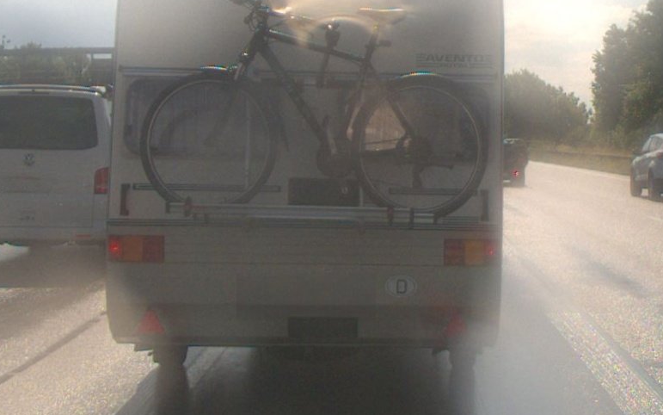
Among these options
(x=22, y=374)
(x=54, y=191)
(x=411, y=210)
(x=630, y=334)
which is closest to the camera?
(x=411, y=210)

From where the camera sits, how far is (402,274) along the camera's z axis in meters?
7.39

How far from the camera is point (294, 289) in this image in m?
7.42

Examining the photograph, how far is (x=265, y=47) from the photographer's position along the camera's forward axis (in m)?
7.19

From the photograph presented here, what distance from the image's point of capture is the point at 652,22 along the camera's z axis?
2671 inches

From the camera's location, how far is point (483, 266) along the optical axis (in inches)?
290

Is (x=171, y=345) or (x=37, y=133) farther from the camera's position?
(x=37, y=133)

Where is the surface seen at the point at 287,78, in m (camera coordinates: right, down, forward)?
(-0.22, -0.62, 7.08)

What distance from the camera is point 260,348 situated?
7.73 metres

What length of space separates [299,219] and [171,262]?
841 mm

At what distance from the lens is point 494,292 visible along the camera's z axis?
24.1 ft

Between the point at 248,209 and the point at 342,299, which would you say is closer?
the point at 248,209

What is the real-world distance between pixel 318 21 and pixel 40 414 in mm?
2514

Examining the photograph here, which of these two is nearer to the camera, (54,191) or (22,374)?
(22,374)

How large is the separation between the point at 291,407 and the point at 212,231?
1.00 m

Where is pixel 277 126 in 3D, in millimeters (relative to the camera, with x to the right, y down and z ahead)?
(-274, -397, 7114)

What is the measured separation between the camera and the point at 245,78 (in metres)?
7.15

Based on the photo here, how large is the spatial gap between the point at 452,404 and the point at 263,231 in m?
1.35

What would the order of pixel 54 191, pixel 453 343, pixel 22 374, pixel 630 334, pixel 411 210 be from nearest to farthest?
pixel 411 210
pixel 453 343
pixel 22 374
pixel 630 334
pixel 54 191

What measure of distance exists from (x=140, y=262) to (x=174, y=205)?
0.54 meters

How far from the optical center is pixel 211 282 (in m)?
7.42

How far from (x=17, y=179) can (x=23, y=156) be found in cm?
25

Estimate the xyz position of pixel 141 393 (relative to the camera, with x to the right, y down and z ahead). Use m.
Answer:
(-1.00, 0.93, 7.50)
